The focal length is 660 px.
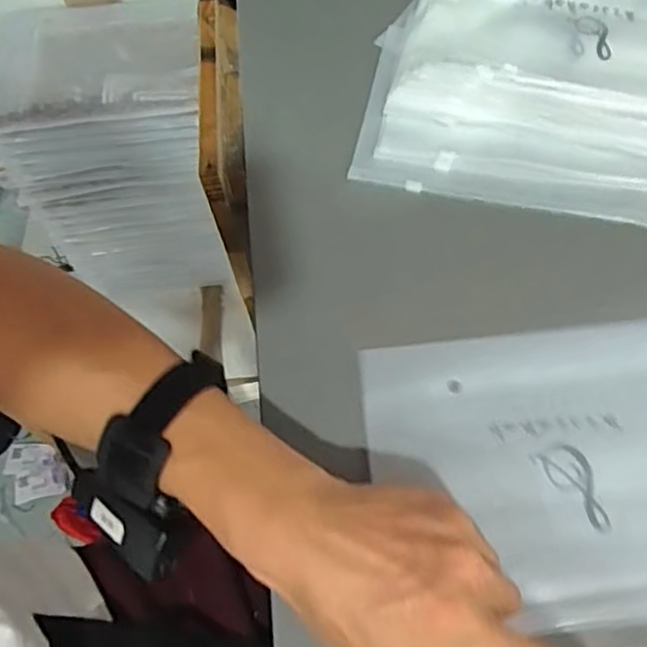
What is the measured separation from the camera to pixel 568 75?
0.507 meters

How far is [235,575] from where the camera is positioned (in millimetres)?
521

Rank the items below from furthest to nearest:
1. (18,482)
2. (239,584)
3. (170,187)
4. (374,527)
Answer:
(18,482) > (170,187) > (239,584) > (374,527)

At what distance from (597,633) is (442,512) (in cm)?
10.9

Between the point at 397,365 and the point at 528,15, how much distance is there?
0.339 metres

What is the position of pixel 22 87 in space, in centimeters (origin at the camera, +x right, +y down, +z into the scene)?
(-29.4, -23.3, 65.4)

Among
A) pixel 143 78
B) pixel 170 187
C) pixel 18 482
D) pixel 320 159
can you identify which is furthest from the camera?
pixel 18 482

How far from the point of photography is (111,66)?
2.092ft

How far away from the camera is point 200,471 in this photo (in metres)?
0.319

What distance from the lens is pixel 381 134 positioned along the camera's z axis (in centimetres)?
49.7

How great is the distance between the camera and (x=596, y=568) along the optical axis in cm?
35.6

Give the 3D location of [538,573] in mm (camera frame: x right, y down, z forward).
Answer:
(118, 136, 359)

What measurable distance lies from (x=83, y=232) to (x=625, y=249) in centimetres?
58.6

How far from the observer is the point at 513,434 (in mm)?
391

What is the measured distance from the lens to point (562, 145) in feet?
1.565

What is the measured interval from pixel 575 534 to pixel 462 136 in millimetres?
290

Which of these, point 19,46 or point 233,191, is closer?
point 233,191

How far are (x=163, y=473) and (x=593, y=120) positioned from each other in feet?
1.301

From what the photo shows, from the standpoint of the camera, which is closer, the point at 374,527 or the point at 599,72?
the point at 374,527

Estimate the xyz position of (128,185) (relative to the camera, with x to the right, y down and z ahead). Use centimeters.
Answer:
(-20.5, -14.7, 70.0)

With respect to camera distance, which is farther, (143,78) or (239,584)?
(143,78)

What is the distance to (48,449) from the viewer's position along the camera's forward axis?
112.1cm

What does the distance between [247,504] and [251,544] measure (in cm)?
1.8
